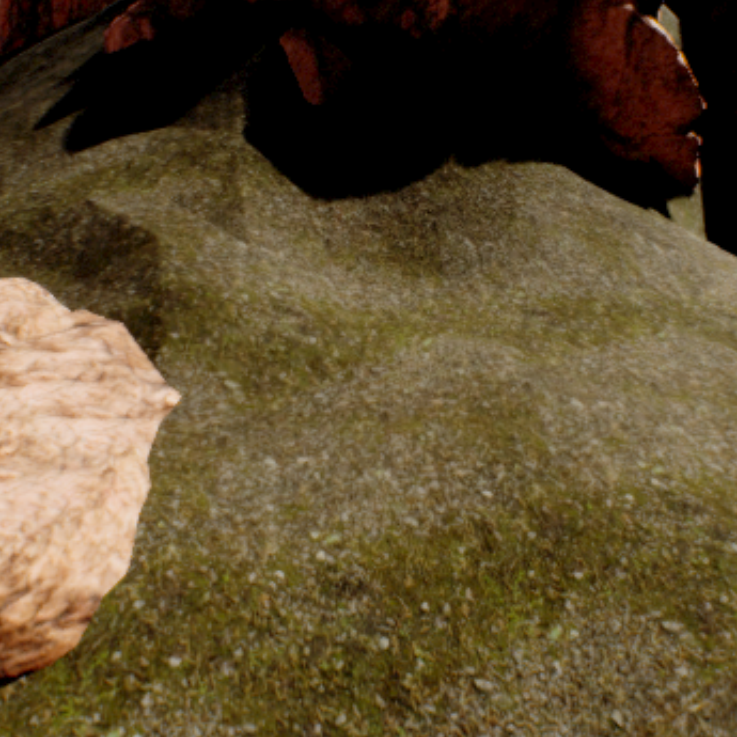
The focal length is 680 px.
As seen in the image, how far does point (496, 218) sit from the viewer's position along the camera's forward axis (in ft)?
31.1

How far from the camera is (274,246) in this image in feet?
28.6

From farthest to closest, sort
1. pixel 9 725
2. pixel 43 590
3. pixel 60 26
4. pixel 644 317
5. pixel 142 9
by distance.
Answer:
pixel 60 26 > pixel 142 9 > pixel 644 317 > pixel 43 590 > pixel 9 725

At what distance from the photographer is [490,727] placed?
494 cm

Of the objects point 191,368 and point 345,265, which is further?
point 345,265

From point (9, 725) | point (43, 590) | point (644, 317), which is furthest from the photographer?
point (644, 317)

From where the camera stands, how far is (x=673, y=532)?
5832 mm

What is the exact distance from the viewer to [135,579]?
5.40 m

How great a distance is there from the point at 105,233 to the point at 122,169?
5.25ft

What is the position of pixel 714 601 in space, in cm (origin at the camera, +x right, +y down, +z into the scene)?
(269, 176, 544)

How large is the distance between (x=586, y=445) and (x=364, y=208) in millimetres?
4710

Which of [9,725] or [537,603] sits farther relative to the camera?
[537,603]

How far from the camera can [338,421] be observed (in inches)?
265

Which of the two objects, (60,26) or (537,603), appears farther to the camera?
(60,26)

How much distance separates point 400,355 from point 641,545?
3033 mm

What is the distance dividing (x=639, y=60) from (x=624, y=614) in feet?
30.5

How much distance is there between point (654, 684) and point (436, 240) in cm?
581

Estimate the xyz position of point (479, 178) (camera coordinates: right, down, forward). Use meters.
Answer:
(1.68, -2.88, 9.88)

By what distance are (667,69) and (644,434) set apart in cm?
749

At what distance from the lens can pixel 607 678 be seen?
16.9 feet

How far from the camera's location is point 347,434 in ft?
21.6

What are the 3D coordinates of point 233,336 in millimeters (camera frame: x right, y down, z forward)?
(-1404, -386, 7443)

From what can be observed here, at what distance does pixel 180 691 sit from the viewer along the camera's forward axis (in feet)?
16.3
